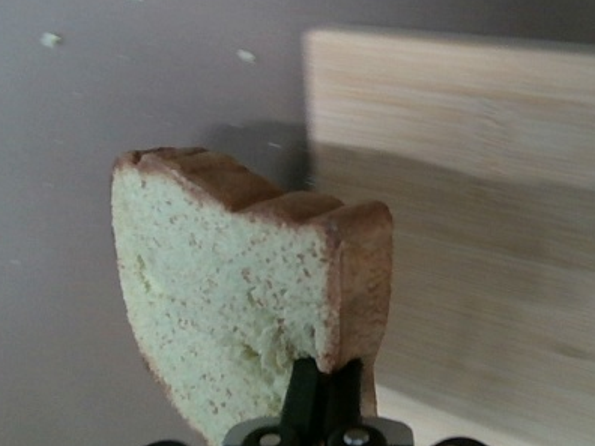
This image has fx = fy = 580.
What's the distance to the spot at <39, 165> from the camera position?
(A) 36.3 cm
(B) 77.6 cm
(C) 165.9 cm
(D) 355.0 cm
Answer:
(A)
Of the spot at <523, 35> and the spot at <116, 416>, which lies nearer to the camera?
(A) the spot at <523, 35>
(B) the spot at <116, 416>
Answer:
(A)
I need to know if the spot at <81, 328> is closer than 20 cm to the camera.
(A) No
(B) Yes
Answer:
(A)
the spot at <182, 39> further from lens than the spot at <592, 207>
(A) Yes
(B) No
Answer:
(A)
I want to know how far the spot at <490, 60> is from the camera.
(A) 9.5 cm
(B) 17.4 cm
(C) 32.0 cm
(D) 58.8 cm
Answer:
(B)
